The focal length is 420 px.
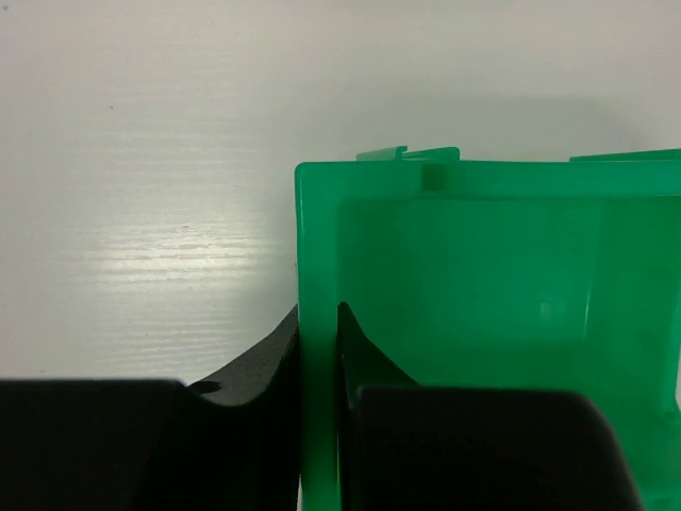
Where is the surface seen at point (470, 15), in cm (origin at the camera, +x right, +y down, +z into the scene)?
(6.5, -11.9, 20.2)

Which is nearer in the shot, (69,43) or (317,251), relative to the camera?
(317,251)

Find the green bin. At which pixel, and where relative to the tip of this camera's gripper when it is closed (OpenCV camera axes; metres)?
(479, 266), offset (0.073, -0.014, 0.050)

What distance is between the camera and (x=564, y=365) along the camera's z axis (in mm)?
207

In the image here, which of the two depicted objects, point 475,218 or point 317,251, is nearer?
point 317,251

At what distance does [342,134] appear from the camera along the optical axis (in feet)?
0.65

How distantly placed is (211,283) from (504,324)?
0.470 feet

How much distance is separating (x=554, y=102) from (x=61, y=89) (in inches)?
9.24

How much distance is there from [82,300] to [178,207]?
0.06 m

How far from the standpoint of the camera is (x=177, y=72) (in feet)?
0.62

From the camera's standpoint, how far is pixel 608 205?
0.20 meters

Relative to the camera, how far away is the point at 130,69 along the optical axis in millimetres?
187

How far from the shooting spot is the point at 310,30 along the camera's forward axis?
19.5cm

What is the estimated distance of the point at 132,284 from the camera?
19.2cm

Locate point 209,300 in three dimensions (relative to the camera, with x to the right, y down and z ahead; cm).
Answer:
(-6.1, 2.0, 19.7)

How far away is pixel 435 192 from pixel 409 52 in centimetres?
12.7

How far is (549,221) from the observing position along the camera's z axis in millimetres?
199

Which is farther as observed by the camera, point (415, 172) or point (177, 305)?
point (177, 305)
